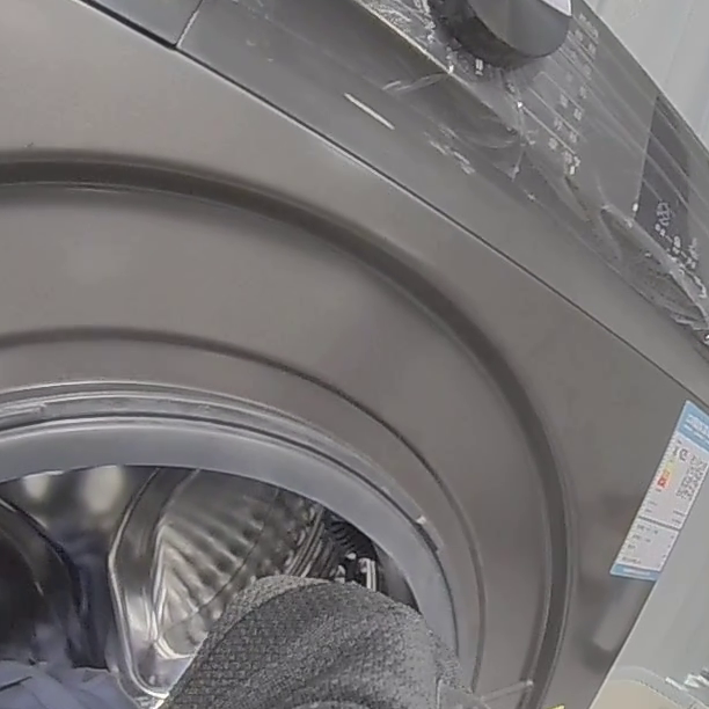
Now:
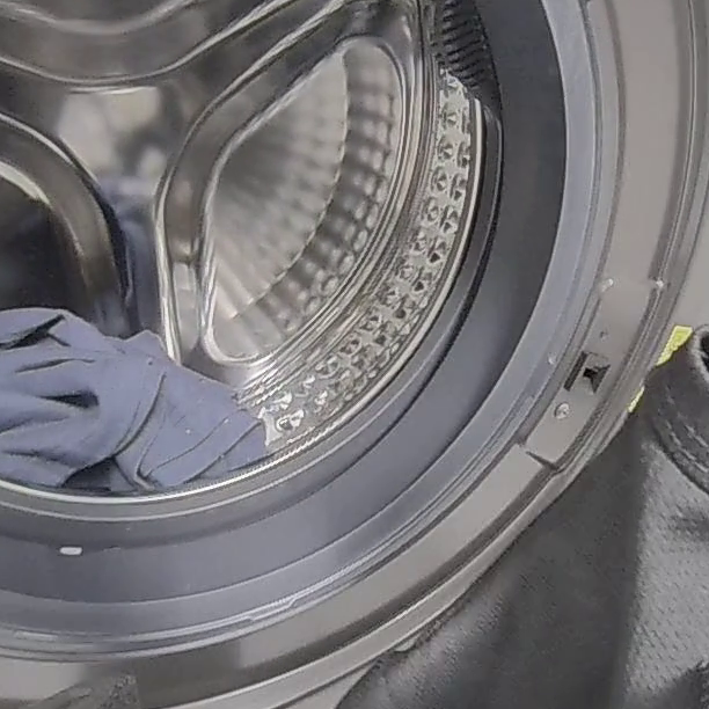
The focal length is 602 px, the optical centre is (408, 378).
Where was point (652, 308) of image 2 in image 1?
[523, 702]
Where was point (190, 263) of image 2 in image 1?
[142, 595]
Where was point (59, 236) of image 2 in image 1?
[17, 558]
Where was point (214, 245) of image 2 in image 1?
[162, 570]
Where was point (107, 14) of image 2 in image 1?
hidden
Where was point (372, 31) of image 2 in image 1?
hidden
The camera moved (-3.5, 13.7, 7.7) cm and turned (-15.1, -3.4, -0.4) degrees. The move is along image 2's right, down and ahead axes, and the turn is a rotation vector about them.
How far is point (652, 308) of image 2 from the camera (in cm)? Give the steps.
Match in image 1: (523, 702)
Lens distortion: too large to triangulate
Depth ~ 28.7 cm
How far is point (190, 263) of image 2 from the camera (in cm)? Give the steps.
Match in image 1: (142, 595)
Lens distortion: too large to triangulate
Depth ~ 44.4 cm
